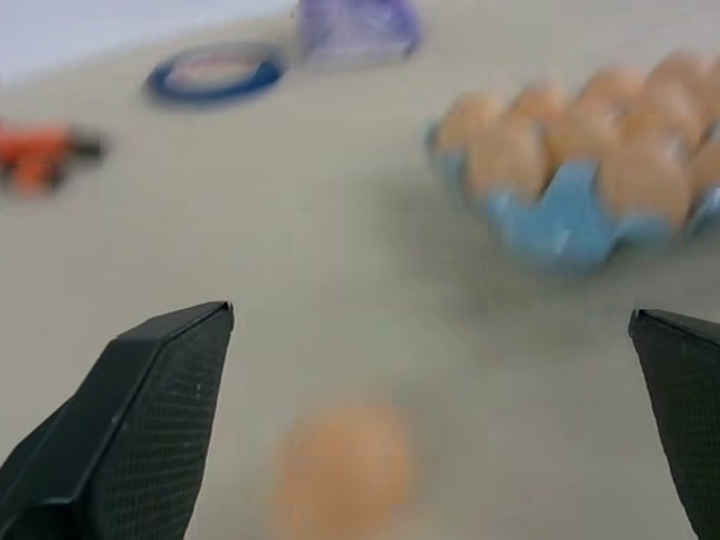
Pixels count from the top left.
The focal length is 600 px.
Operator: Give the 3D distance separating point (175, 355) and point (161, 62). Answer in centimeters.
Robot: 59.5 centimeters.
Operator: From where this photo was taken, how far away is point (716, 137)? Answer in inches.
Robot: 11.1 inches.
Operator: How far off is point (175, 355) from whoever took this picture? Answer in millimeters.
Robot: 78 millimeters.
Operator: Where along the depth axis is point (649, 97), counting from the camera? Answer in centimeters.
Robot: 31.3 centimeters.
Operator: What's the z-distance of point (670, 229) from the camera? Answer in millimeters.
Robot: 256 millimeters.
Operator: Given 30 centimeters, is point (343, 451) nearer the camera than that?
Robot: Yes.
